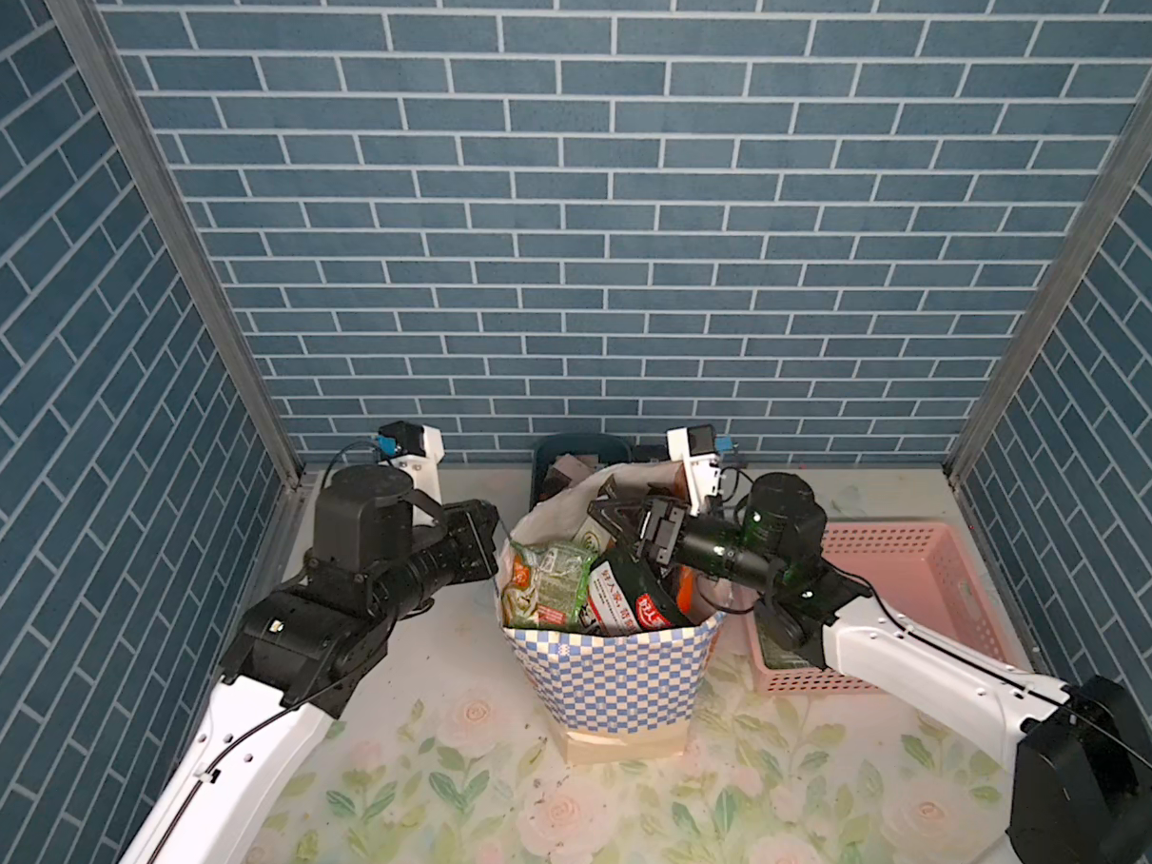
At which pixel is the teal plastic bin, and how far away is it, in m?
(577, 442), 1.209 m
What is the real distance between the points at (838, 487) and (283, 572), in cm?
93.2
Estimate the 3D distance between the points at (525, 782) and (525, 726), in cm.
7.5
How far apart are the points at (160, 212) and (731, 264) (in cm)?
75.1
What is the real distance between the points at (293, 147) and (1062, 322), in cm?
107.3
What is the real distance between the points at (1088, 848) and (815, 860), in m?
0.432
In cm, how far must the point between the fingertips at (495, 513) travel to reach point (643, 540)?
14.9
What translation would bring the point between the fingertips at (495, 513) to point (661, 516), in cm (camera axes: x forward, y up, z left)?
-1.9, -0.3, -16.3
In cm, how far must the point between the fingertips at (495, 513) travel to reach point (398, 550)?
19.4
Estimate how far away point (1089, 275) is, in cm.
95.9
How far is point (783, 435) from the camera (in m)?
1.229
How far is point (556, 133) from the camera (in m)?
0.854
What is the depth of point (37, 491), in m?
0.701
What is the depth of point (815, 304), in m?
1.028
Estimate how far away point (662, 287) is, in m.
1.009
